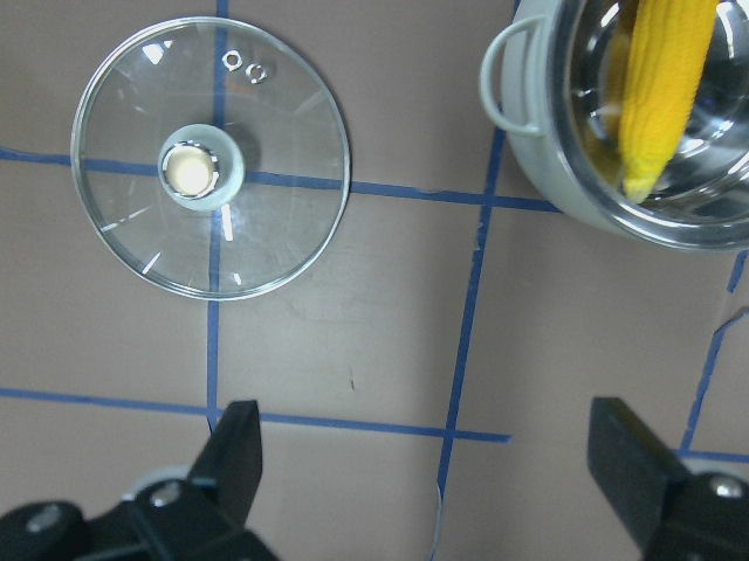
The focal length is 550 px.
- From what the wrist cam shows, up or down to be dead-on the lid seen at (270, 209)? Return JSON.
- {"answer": "up"}
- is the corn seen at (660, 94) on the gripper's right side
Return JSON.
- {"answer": true}
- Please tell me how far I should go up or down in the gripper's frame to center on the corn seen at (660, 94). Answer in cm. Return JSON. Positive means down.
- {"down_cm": -11.8}
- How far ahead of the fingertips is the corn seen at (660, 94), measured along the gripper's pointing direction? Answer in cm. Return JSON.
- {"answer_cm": 24.6}
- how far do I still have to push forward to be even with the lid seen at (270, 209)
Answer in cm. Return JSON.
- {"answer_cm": 34.3}
